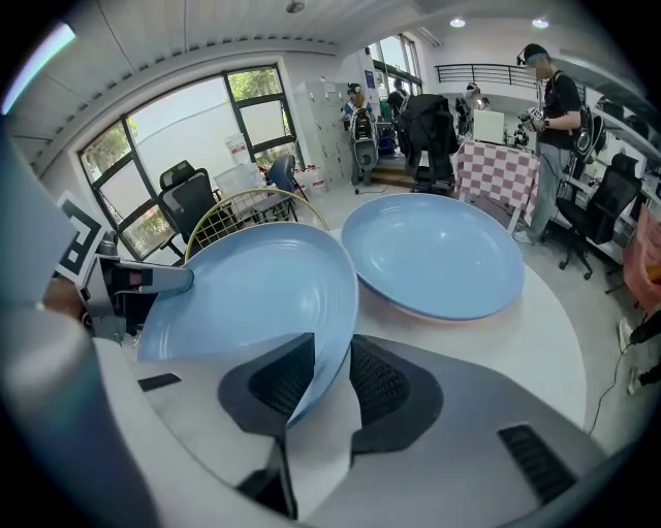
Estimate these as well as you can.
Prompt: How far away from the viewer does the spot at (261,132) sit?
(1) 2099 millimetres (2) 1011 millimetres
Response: (1) 2099 millimetres

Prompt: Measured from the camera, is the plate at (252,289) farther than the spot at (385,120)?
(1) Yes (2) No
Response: (2) No

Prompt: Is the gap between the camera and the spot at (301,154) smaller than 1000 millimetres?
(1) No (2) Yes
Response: (1) No

